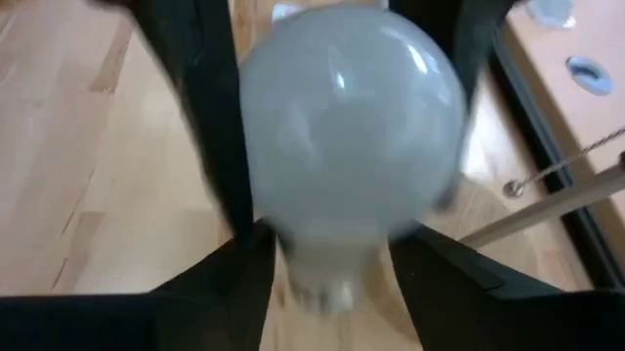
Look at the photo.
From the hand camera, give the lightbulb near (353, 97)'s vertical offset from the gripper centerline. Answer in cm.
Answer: 4.7 up
